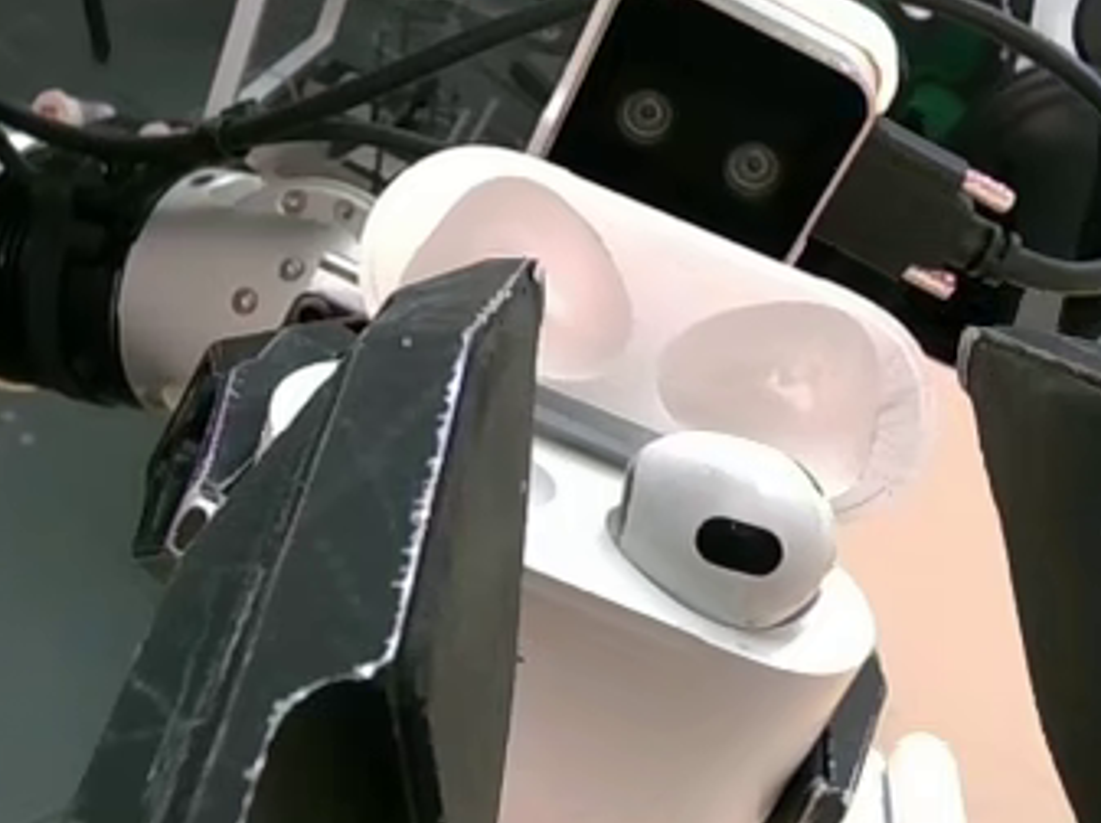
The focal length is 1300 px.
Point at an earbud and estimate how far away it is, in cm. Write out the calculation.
Location: (726, 520)
Opposite edges: (625, 495), (833, 564)
Apparent span = √((833 − 625)² + (564 − 495)²) = 219 px
Real span ≈ 1.9 cm
Distance from the camera = focal length × real span / apparent span = 1300 × 1.9 / 219 = 11.3 cm
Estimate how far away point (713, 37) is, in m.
0.177
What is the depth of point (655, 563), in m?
0.113
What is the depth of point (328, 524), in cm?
6.2
